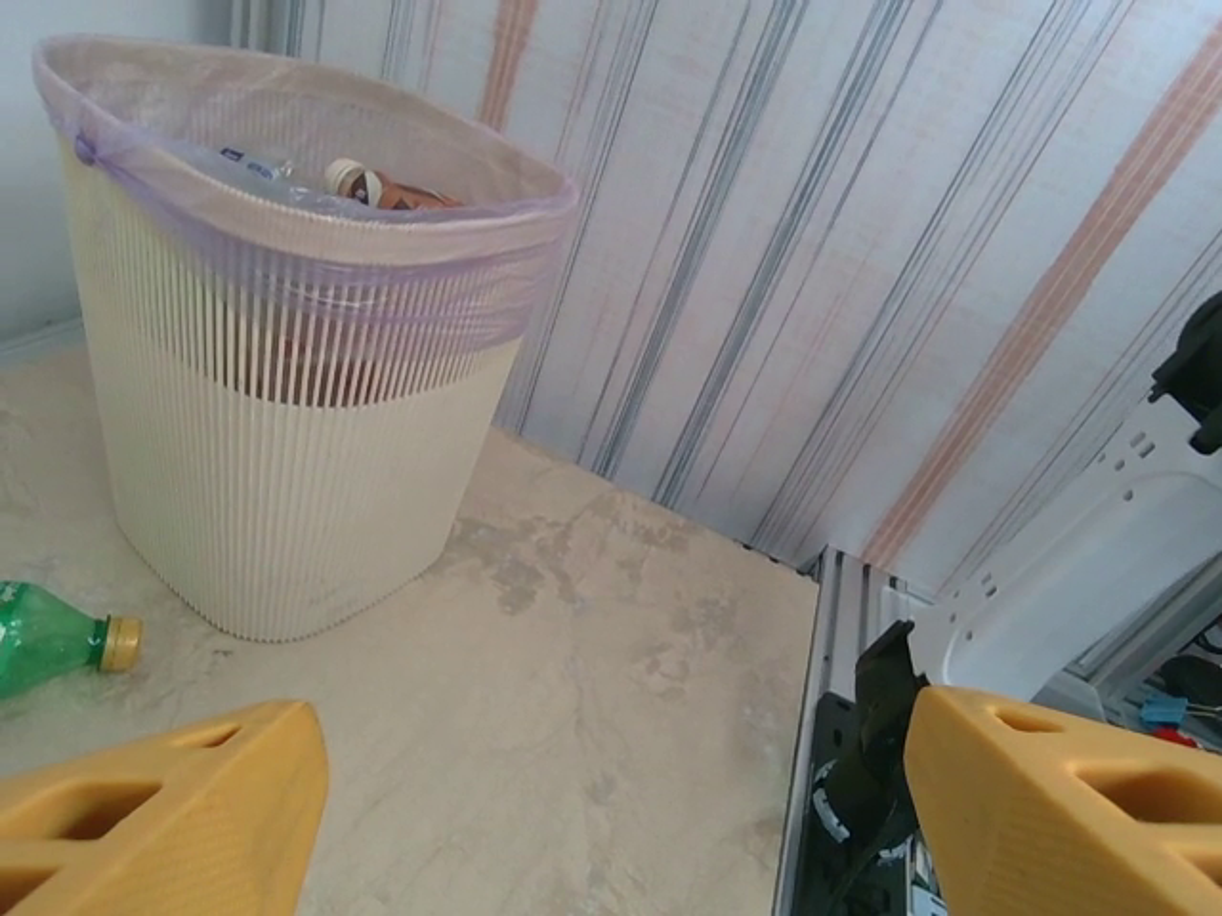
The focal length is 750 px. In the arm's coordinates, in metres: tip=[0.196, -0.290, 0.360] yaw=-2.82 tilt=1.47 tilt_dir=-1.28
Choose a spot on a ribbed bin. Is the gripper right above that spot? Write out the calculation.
Ribbed bin: at (302, 363)
Where the gripper would land: below the picture
Gap right in the picture: about -0.120 m
Gap up in the picture: about 0.261 m
Picture right, in the arm's axes = (cos(yaw), sin(yaw)) = (cos(-2.82), sin(-2.82)) = (-0.949, -0.316)
Picture up, in the arm's axes = (-sin(yaw), cos(yaw)) = (0.316, -0.949)
Move = gap right * picture right + gap up * picture up = -0.120 * (-0.949, -0.316) + 0.261 * (0.316, -0.949) = (0.196, -0.210) m
Goal = tip + move = (0.196, -0.290) + (0.196, -0.210) = (0.392, -0.500) m
Length of the move = sqrt(0.196^2 + (-0.210)^2) = 0.287 m
Lined up (within 0.02 m)? 0.287 >= 0.02, so no
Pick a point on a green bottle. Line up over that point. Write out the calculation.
Green bottle: at (48, 640)
Where the gripper would land: below the picture
Gap right in the picture: about -0.223 m
Gap up in the picture: about 0.217 m
Picture right, in the arm's axes = (cos(yaw), sin(yaw)) = (cos(-2.82), sin(-2.82)) = (-0.949, -0.316)
Picture up, in the arm's axes = (-sin(yaw), cos(yaw)) = (0.316, -0.949)
Move = gap right * picture right + gap up * picture up = -0.223 * (-0.949, -0.316) + 0.217 * (0.316, -0.949) = (0.280, -0.135) m
Goal = tip + move = (0.196, -0.290) + (0.280, -0.135) = (0.476, -0.425) m
Length of the move = sqrt(0.280^2 + (-0.135)^2) = 0.311 m
Already lined up (within 0.02 m)? 0.311 >= 0.02, so no
